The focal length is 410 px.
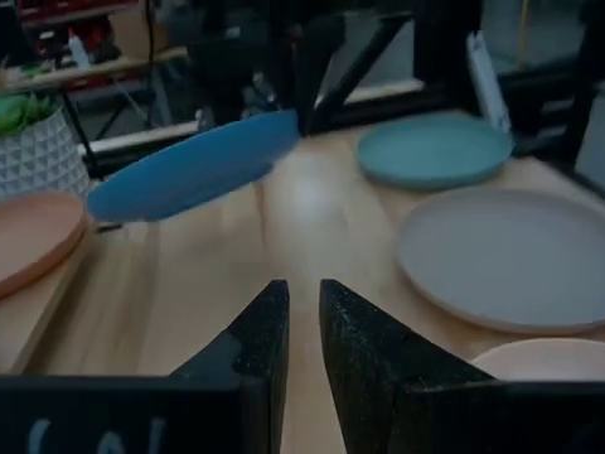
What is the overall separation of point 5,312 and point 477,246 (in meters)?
0.418

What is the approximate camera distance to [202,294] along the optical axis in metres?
0.379

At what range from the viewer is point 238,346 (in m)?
0.068

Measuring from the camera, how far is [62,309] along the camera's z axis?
0.381 metres

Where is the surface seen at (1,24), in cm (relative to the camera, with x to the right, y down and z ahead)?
(-236.9, -159.8, 303.7)

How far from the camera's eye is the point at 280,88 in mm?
307

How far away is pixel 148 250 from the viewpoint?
1.474 ft

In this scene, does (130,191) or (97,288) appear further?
(97,288)

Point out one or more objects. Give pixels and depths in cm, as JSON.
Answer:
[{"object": "blue plate", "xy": [194, 164], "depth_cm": 26.1}]

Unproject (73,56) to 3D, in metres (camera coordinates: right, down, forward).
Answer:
(-1.415, -1.058, 2.420)

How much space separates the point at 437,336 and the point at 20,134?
51.7cm

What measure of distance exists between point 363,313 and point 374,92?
713 mm

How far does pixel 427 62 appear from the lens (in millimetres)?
715

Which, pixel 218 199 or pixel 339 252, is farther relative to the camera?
pixel 218 199

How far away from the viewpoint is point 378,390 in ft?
0.217

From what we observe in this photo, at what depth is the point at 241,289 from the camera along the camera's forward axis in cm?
38.0

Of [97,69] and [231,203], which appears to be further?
[97,69]

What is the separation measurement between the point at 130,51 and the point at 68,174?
214.2cm
